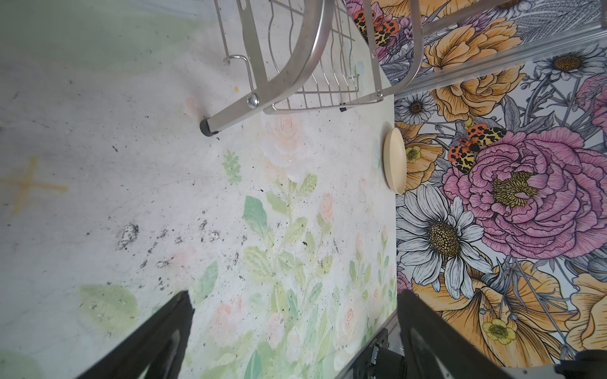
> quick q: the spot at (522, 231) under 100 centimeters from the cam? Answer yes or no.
yes
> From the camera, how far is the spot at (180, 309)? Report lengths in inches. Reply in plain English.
The spot at (180, 309) appears at a camera distance of 3.3 inches.
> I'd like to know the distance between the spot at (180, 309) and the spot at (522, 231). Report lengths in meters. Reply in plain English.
Measured point to point, the spot at (180, 309) and the spot at (522, 231) are 0.847 meters apart.
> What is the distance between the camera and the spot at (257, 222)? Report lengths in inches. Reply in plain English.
Looking through the camera, the spot at (257, 222) is about 10.0 inches away.
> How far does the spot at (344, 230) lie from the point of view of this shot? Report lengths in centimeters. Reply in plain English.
Measured from the camera, the spot at (344, 230) is 42.7 centimeters away.
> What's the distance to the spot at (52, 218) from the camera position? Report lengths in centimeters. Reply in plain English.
From the lens, the spot at (52, 218) is about 13.0 centimeters away.
